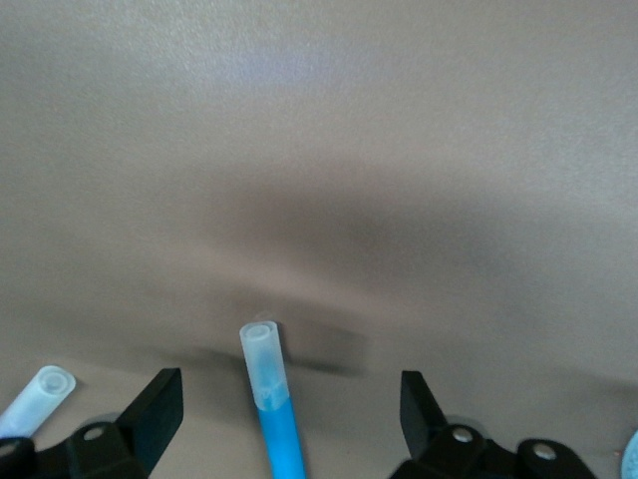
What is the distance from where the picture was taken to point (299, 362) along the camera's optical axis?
171 millimetres

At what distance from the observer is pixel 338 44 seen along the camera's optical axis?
13.6cm

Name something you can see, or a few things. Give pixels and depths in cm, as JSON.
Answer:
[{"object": "blue marker", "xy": [274, 405], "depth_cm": 16.5}]

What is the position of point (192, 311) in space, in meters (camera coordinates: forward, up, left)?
(0.163, -0.030, 0.054)

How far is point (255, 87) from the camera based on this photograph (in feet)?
0.46

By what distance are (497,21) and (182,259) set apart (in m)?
0.15

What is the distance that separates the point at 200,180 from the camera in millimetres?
148

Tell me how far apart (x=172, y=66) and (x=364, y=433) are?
17.6cm

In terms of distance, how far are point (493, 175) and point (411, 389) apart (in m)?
0.09

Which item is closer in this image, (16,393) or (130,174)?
(130,174)

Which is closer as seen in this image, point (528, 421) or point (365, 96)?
point (365, 96)

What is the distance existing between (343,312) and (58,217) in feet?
0.40

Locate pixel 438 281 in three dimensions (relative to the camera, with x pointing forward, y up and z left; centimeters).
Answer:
(16.1, -1.7, -4.9)

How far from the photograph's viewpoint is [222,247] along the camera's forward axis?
155 millimetres

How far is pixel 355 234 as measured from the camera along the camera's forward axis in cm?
15.5

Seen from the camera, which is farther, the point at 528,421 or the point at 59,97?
the point at 528,421

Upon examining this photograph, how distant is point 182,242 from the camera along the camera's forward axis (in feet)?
0.51

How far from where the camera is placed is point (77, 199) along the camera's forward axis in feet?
0.49
